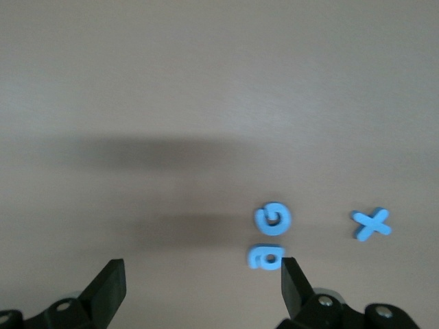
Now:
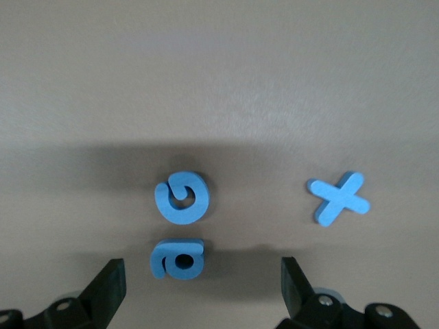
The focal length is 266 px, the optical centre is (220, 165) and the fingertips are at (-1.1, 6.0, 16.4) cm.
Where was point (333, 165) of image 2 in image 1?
[368, 202]
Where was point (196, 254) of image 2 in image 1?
[278, 254]
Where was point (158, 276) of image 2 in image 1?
[252, 266]
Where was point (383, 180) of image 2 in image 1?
[401, 214]
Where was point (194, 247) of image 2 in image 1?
[278, 250]
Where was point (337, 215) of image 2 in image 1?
[369, 235]
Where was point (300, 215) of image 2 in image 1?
[345, 233]
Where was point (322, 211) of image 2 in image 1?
[360, 231]
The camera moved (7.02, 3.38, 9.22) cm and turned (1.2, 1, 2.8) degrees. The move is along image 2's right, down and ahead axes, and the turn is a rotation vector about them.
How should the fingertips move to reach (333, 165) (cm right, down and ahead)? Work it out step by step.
In image 1: (368, 202)
Lens distortion: small
Without the rotation = (368, 202) rotated by (-1.2, -1, -2.8) degrees = (364, 200)
Shift in y = 200 − 165 = 35 px
Pixels from centre = 200 − 165 = 35 px
Depth = (focal length × move down − pixels from centre × move ahead) / shift = (266 × 3.38 − 35 × 9.22) / 35 = (899.08 − 322.7) / 35 = 576.38 / 35 = 16.5 cm
Right of the camera = (x − centre x) × depth / focal length = (333 − 220) × 16.5 / 266 = 7.0 cm
Down from the camera = (y − centre y) × depth / focal length = (165 − 165) × 16.5 / 266 = 0.0 cm
From the fingertips = (right, down, depth) − fingertips = (7.0, 0.0, 16.5) − (-1.1, 6.0, 16.4) = (8.1, -6.0, 0.1) cm
If I closed now, would that point be between the fingertips? no
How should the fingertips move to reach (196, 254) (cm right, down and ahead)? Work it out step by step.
In image 1: (278, 254)
Lens distortion: small
Without the rotation = (278, 254) rotated by (-1.2, -1, -2.8) degrees = (278, 257)
Shift in x = 278 − 196 = 82 px
Pixels from centre = 278 − 220 = 58 px
Depth = (focal length × move right − pixels from centre × move ahead) / shift = (266 × 7.02 − 58 × 9.22) / 82 = (1867.32 − 534.76) / 82 = 1332.56 / 82 = 16.3 cm
Right of the camera = (x − centre x) × depth / focal length = (196 − 220) × 16.3 / 266 = -1.5 cm
Down from the camera = (y − centre y) × depth / focal length = (254 − 165) × 16.3 / 266 = 5.5 cm
From the fingertips = (right, down, depth) − fingertips = (-1.5, 5.5, 16.3) − (-1.1, 6.0, 16.4) = (-0.4, -0.5, -0.1) cm
If I closed now, would that point be between the fingertips? yes
